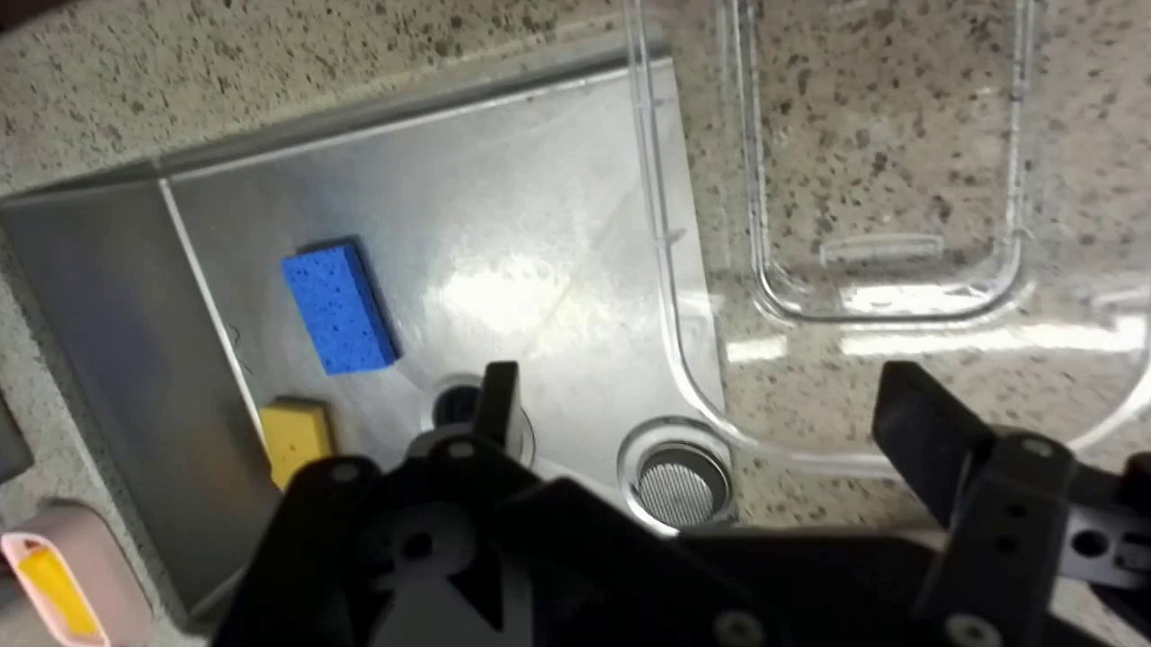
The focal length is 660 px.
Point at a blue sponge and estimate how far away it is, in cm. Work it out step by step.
Position in the image: (325, 277)
Edge pixels: (316, 250), (361, 371)
Apparent span = √((361 − 316)² + (371 − 250)²) = 129 px
Actual span ≈ 11.1 cm
Distance = focal length × actual span ÷ apparent span = 660 × 11.1 ÷ 129 = 56.8 cm
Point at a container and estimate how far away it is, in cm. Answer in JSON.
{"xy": [917, 131], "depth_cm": 23.7}
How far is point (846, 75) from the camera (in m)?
0.24
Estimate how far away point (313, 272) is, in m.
0.56
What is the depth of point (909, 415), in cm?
14.5
